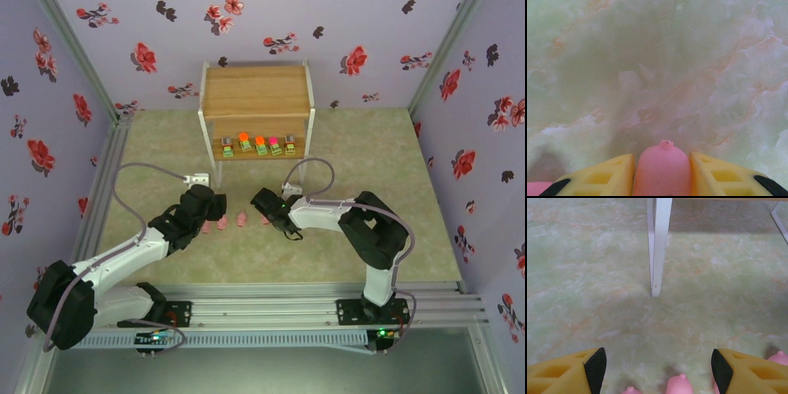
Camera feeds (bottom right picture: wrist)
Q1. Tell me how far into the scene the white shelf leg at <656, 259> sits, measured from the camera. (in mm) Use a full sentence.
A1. Looking through the camera, the white shelf leg at <656, 259> is about 171 mm away.

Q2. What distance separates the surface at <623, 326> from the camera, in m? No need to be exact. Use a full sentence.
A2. Seen from the camera, the surface at <623, 326> lies at a depth of 0.22 m.

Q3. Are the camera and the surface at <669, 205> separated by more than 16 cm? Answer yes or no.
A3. no

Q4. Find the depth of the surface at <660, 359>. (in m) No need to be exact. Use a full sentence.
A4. The depth of the surface at <660, 359> is 0.21 m.

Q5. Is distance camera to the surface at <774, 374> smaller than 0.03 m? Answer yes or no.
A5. no

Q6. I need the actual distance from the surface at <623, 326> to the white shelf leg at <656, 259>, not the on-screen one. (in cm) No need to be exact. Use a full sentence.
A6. The surface at <623, 326> and the white shelf leg at <656, 259> sit about 11 cm from each other.

